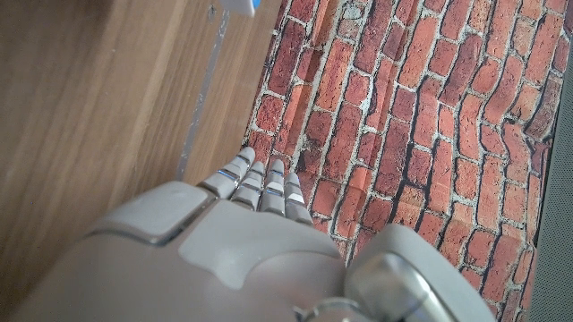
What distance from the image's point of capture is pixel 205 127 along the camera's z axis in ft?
0.873

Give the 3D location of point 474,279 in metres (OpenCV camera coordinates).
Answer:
(0.476, 0.266, 0.513)

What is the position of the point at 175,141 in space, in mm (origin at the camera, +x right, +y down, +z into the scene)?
(-119, -25, 207)

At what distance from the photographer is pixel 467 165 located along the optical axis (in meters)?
0.529

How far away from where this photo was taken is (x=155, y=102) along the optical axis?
0.162 meters

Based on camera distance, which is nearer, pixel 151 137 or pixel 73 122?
pixel 73 122

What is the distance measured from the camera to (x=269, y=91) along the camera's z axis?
1.689ft

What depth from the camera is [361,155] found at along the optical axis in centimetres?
51.7

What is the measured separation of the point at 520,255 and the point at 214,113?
78.7 cm

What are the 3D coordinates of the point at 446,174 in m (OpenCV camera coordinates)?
(0.408, 0.017, 0.520)

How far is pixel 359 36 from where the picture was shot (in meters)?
0.531

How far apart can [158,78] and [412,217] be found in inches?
22.73

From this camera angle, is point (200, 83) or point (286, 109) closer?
point (200, 83)

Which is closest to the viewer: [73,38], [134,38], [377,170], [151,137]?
[73,38]

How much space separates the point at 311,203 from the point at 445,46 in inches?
21.31

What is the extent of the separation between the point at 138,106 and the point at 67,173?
5.8 cm

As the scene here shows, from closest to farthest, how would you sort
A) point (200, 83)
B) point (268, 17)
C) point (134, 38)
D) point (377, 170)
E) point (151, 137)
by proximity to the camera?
point (134, 38), point (151, 137), point (200, 83), point (268, 17), point (377, 170)

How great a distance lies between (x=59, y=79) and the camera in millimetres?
95

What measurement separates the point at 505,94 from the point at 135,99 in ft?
2.763

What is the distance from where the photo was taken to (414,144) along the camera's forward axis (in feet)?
1.724

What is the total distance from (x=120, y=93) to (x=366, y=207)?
0.517m

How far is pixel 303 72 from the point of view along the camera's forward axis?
528mm

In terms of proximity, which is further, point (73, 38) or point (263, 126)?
point (263, 126)
